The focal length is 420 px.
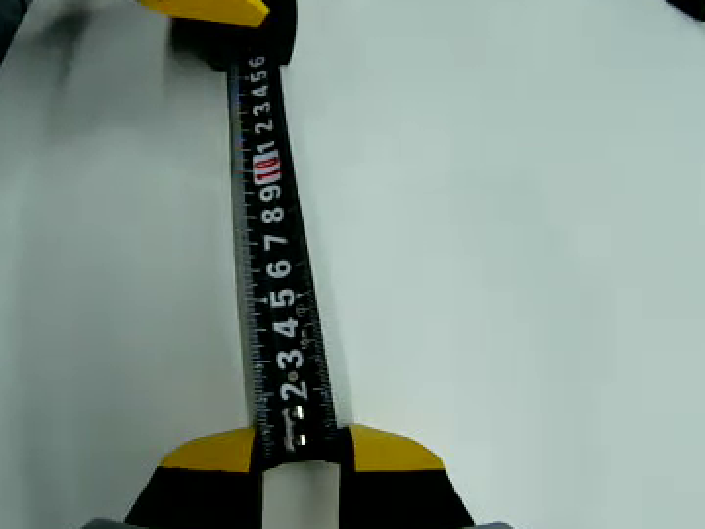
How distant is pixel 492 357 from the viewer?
0.139 meters

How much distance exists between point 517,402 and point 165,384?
122mm

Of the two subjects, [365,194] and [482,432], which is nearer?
[482,432]

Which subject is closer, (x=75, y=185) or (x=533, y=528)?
(x=533, y=528)

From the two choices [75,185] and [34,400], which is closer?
[34,400]

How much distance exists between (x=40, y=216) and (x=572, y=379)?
0.224 meters

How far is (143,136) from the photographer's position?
153 mm

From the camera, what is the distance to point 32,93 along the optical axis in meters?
0.156

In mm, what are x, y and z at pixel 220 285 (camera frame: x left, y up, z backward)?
(45, -8, -138)

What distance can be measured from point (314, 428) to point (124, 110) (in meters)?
0.153

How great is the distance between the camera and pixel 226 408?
0.126 meters

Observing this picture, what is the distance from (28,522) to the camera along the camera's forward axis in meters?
0.101

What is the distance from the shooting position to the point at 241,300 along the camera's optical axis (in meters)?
0.137

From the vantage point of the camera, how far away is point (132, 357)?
12.7 centimetres

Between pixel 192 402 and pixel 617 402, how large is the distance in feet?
0.528

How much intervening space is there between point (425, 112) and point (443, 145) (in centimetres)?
1.8

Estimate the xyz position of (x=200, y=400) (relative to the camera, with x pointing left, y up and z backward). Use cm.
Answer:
(4.9, -4.6, -12.6)

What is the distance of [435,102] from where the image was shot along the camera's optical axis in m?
0.169

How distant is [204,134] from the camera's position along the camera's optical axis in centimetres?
15.5

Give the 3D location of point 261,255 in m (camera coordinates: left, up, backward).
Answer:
(0.029, 0.003, -0.130)

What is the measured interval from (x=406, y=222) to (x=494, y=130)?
0.062 metres
